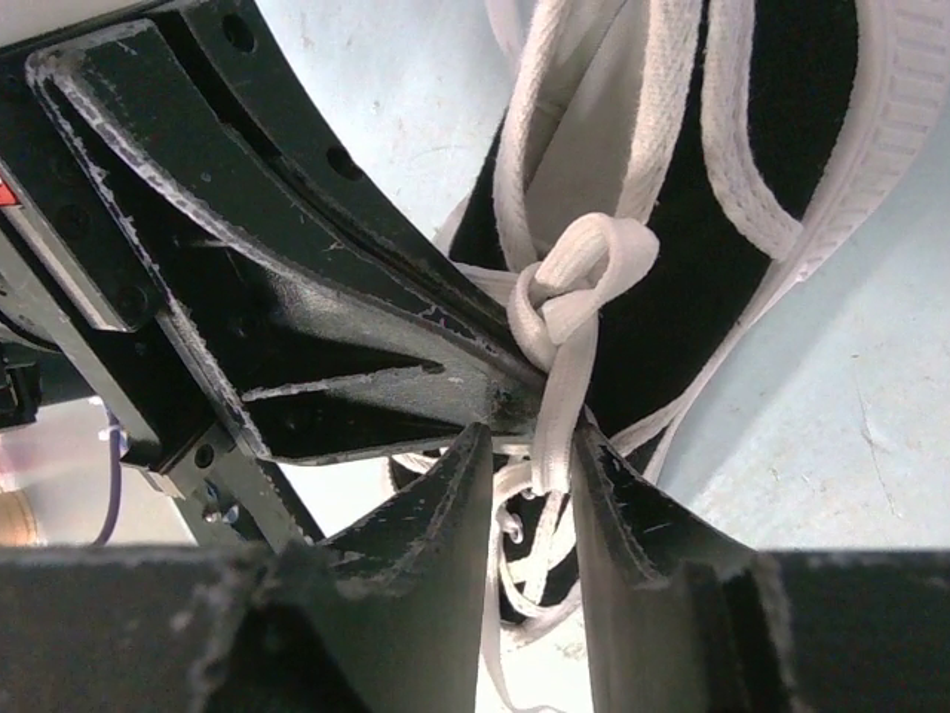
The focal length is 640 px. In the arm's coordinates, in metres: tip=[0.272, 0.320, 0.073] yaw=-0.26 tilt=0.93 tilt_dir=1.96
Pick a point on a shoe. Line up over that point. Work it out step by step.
Shoe: pixel (695, 162)
Where the gripper would land: (529, 434)
Error right in the picture ~ 0.042 m
Error up in the picture ~ 0.057 m
Picture right, in the arm's axes = (cos(yaw), sin(yaw)) = (cos(-0.26), sin(-0.26)) = (0.966, -0.257)
Picture up, in the arm's axes = (-sin(yaw), cos(yaw)) = (0.257, 0.966)
Move = error right * picture right + error up * picture up = 0.042 * (0.966, -0.257) + 0.057 * (0.257, 0.966) = (0.055, 0.044) m
Goal = tip + move = (0.272, 0.320) + (0.055, 0.044) = (0.327, 0.364) m
Distance to move = sqrt(0.055**2 + 0.044**2) = 0.070 m
Lined up before the move (within 0.02 m)? 0.070 >= 0.02, so no
